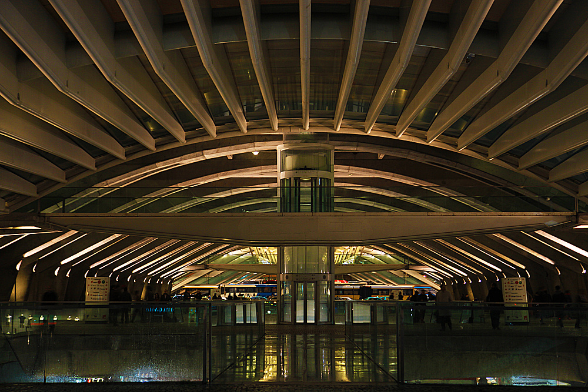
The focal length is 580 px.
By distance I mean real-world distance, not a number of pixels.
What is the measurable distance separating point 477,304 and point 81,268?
30.4 meters

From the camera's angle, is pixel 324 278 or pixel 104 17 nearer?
pixel 104 17

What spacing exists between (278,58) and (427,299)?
10813mm

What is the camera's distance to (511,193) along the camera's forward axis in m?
20.8

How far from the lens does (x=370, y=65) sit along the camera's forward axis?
14688mm

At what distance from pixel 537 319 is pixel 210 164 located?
22.8m

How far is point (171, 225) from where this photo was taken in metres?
20.8

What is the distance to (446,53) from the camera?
12.8 metres

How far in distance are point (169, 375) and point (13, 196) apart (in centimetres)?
1615

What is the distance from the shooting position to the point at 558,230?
2156cm

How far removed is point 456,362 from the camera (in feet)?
23.8

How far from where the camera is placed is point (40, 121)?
15.8 metres

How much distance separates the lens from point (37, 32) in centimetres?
1029

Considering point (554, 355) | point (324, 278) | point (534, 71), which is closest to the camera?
point (554, 355)

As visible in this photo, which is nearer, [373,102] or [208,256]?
[373,102]

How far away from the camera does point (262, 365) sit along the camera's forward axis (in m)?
8.98

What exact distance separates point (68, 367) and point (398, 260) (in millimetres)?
42375

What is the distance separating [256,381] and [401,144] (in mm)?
18632

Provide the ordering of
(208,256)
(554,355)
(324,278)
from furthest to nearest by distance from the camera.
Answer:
(208,256)
(324,278)
(554,355)

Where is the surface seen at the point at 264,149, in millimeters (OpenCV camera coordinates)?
(-1277, -2038, 25297)

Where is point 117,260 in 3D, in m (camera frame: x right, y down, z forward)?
(-11.63, 4.23, 38.06)

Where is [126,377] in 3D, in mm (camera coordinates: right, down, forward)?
(-2113, 2294, 7281)

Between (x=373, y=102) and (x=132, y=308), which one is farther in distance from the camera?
(x=373, y=102)
